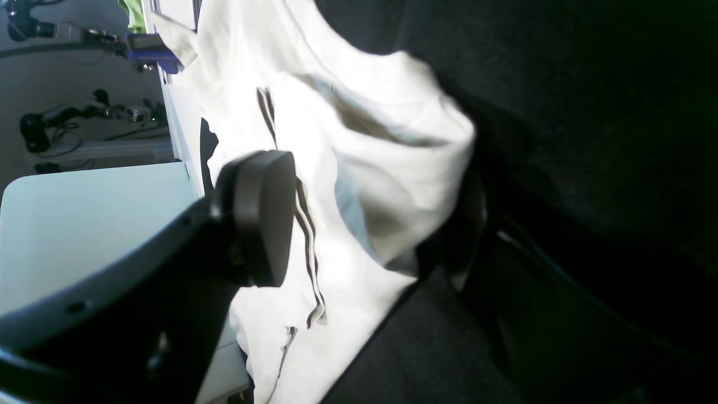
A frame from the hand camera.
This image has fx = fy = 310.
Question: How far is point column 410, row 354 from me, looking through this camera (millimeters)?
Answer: 153

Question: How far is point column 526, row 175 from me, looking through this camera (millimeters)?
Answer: 87

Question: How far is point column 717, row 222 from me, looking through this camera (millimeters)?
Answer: 61

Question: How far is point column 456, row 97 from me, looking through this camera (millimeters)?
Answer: 97

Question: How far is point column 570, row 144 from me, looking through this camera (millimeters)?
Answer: 80

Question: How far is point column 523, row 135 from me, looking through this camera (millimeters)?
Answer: 90

